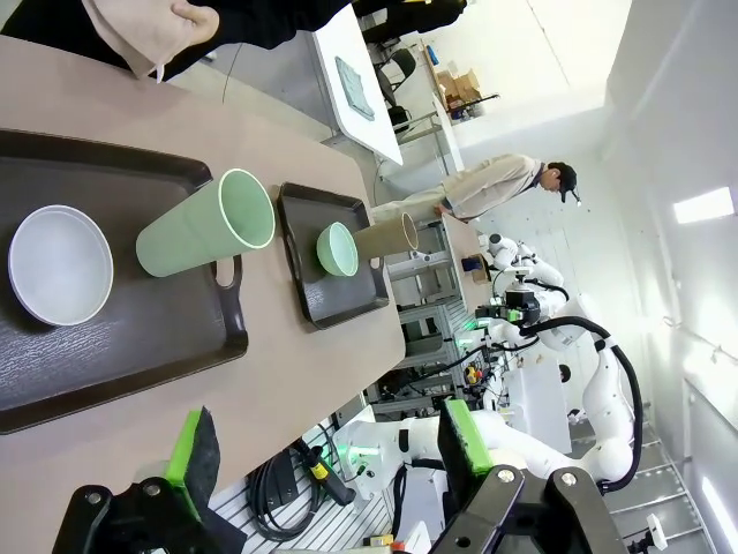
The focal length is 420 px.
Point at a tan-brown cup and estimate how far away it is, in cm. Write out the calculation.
Pixel: (393, 236)
Opposite edges: (381, 222), (389, 253)
Size in the image = sqrt((389 - 381)^2 + (253 - 222)^2) = 32 px
Actual size ≈ 7.1 cm
Depth = focal length * actual size / size in the image = 420 * 7.1 / 32 = 93.2 cm
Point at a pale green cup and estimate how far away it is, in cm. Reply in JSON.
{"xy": [173, 239], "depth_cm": 41.7}
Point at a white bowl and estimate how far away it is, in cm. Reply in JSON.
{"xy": [60, 260], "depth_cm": 34.6}
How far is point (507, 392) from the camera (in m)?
2.564
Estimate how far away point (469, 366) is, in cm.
242.1
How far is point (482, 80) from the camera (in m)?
3.874
